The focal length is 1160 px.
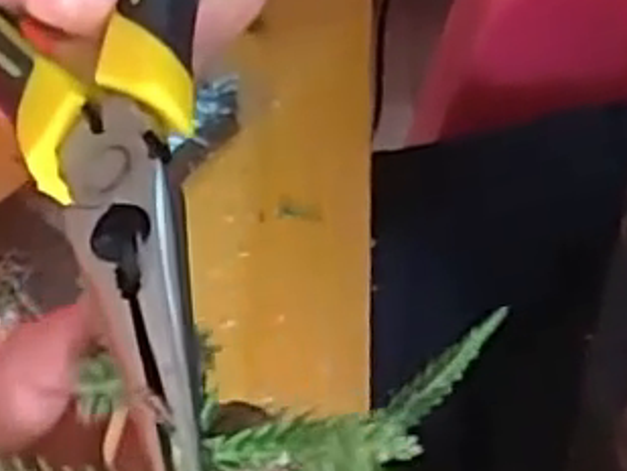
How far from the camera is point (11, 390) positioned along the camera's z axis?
0.701 feet

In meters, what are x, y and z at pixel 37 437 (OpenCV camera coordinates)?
(-0.051, 0.037, 0.216)

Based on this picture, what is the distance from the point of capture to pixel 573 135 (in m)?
0.543

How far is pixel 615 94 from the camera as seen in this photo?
1.739 ft

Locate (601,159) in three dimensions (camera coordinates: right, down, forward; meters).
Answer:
(0.132, -0.036, 0.540)

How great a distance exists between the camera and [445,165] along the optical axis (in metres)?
0.549

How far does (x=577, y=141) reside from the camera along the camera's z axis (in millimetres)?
543

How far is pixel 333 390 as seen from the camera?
40.2cm

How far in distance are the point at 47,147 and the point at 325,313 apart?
0.726ft

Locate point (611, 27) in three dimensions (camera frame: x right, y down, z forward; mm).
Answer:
(124, -87, 486)

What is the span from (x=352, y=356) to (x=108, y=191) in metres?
0.230

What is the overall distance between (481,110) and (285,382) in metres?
0.193

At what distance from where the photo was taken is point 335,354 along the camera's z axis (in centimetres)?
40.9

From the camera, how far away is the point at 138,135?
0.196m

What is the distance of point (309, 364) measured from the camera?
40.5 centimetres
